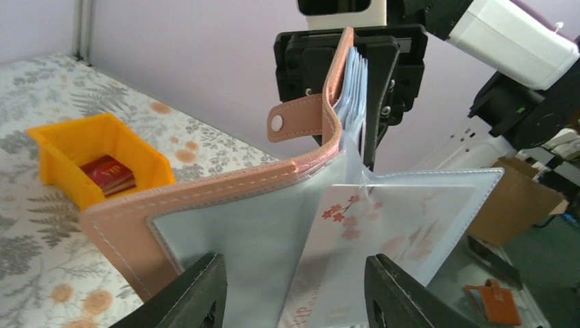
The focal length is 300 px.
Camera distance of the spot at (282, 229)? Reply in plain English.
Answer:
The estimated depth of the spot at (282, 229) from the camera is 9.4 cm.
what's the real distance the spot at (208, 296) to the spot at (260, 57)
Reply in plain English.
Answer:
Taking depth into account, the spot at (208, 296) and the spot at (260, 57) are 69.2 cm apart.
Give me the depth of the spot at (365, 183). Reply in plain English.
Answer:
The z-distance from the camera to the spot at (365, 183) is 9.3 cm.
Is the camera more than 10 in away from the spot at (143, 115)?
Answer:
Yes
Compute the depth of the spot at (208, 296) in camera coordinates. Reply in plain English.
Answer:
In this image, the depth of the spot at (208, 296) is roughly 8.1 cm.
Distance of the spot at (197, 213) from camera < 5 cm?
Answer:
No
